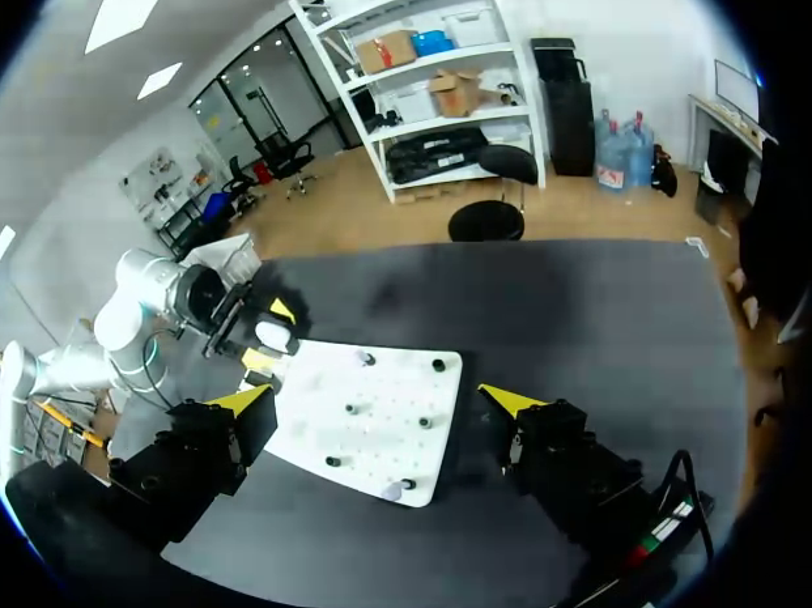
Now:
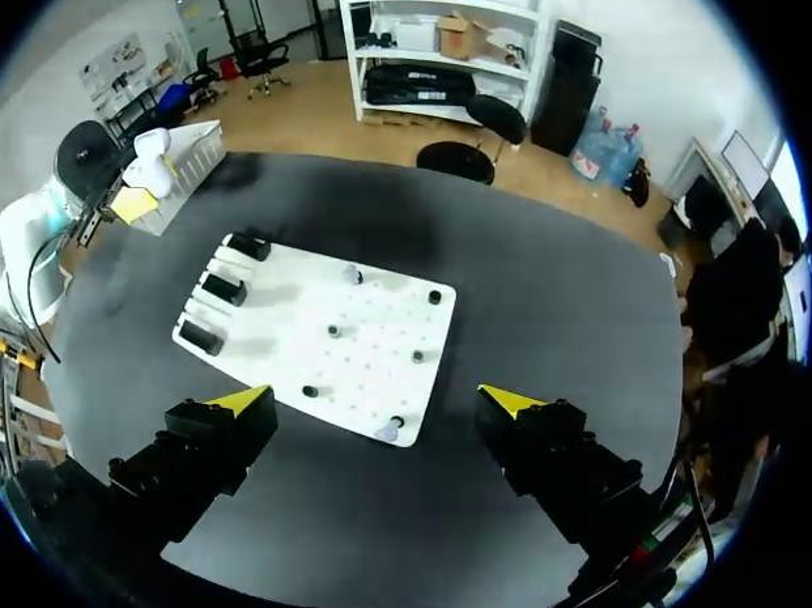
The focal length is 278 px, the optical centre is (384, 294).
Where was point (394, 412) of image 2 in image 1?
[406, 475]
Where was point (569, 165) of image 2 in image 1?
[596, 184]
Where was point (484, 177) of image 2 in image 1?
[515, 228]
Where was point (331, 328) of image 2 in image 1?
[348, 407]
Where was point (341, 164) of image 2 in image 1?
[356, 256]
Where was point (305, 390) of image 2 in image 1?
[328, 460]
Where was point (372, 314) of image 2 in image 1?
[384, 390]
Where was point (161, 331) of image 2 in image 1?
hidden
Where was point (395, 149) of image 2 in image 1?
[429, 223]
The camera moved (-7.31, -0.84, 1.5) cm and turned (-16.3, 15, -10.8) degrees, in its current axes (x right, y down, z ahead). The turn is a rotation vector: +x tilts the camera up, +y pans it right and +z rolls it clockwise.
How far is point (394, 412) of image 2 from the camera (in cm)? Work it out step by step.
In image 1: (406, 475)
Lens distortion: too large to triangulate
Depth ≈ 22.4 cm
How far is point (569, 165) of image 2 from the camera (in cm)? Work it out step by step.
In image 1: (596, 184)
Lens distortion: too large to triangulate
Depth ≈ 150.7 cm
